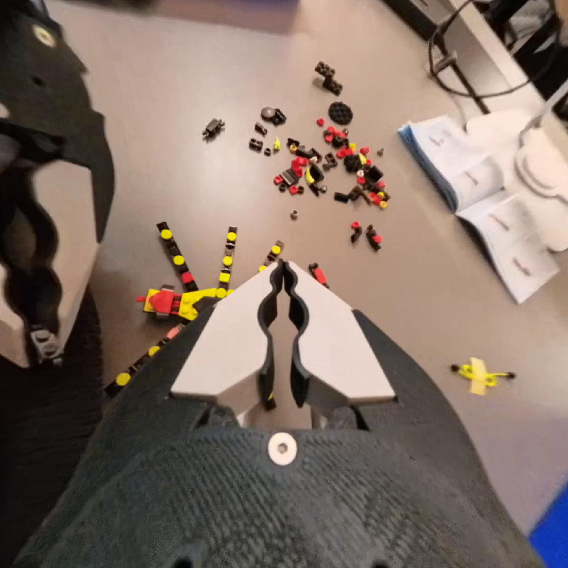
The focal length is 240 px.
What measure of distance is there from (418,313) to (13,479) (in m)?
0.314

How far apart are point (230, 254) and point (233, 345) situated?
0.146 meters

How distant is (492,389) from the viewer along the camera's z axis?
24.4 cm

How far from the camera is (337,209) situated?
26.1cm

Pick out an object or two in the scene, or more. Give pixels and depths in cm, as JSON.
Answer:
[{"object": "round black plate", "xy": [340, 112], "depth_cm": 29.5}]

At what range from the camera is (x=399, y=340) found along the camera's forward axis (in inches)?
9.26

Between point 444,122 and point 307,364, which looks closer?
point 307,364

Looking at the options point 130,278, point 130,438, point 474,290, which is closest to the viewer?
point 130,438

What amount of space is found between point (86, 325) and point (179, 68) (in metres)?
0.283

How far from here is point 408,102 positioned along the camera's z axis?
33.9 centimetres

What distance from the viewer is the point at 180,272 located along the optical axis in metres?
0.198

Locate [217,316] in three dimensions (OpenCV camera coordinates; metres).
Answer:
(-0.025, 0.012, 0.090)

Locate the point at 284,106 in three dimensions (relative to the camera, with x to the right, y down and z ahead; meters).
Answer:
(0.001, -0.211, 0.282)

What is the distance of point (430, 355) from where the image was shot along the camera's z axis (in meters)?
0.238

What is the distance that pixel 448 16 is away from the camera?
0.391m

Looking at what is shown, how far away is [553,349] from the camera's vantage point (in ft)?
0.909

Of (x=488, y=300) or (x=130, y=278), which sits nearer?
(x=130, y=278)

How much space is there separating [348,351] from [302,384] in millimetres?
18
